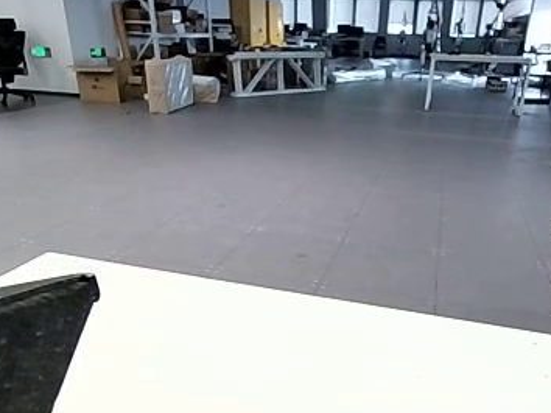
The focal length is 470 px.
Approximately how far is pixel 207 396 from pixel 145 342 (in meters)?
0.093

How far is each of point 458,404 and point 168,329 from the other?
25.5 centimetres

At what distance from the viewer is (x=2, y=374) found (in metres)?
0.073

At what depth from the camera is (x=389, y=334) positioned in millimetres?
410

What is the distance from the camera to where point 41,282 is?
9.0cm

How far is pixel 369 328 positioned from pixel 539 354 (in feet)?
0.488

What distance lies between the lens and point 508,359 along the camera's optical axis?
36.8cm

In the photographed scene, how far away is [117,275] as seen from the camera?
0.528 m

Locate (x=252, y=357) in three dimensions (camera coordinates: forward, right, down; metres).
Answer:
(0.388, -0.019, 0.126)

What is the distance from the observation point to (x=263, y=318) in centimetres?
44.0

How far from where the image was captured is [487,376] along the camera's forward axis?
1.151 ft

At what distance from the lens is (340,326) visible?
424mm

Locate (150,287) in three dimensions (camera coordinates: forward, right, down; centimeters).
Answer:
(50.1, -12.7, 8.4)

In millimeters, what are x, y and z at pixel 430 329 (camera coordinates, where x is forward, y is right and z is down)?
(412, 142, 113)

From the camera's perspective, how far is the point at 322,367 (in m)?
0.372
